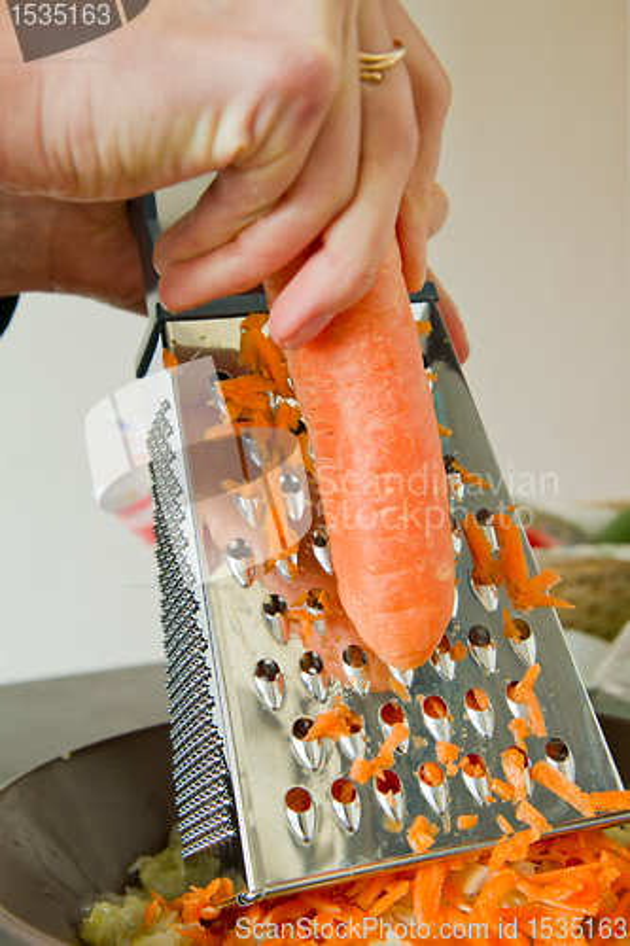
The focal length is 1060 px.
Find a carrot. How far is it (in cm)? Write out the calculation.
Position in the image: (379, 468)
Edges: (390, 245), (405, 668)
Size in pixels = sqrt((405 - 390)**2 + (668 - 245)**2) = 423 px
Physical size ~ 11.5 cm
Distance from the camera = focal length * physical size / size in pixels = 1060 * 11.5 / 423 = 28.8 cm
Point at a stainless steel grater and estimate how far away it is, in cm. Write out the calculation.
Position in the image: (282, 678)
Edges: (163, 315), (430, 854)
Size in pixels = sqrt((430 - 163)**2 + (854 - 315)**2) = 602 px
Physical size ~ 17.7 cm
Distance from the camera = focal length * physical size / size in pixels = 1060 * 17.7 / 602 = 31.2 cm
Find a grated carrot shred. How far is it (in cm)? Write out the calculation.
Position in the image: (562, 788)
Edges: (534, 767), (595, 812)
Size in pixels = sqrt((595 - 534)**2 + (812 - 767)**2) = 76 px
Physical size ~ 2.2 cm
Distance from the camera = focal length * physical size / size in pixels = 1060 * 2.2 / 76 = 30.7 cm
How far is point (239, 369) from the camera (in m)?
0.341
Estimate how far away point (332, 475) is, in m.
0.293
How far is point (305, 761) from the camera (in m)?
0.297
